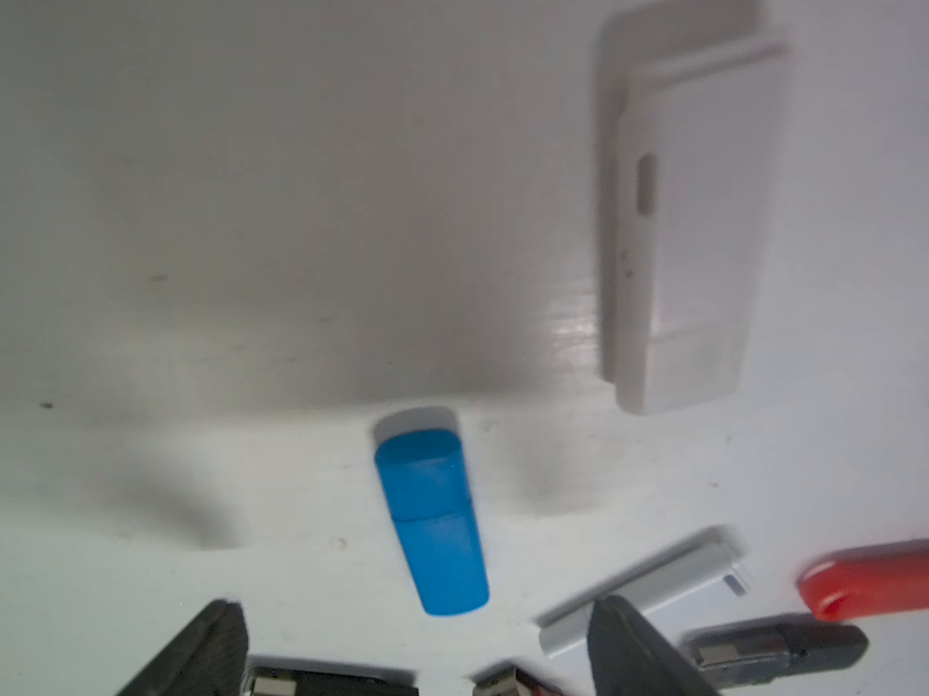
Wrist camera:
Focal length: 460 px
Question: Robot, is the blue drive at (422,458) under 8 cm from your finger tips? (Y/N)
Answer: Y

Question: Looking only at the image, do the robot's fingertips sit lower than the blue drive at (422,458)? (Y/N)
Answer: Y

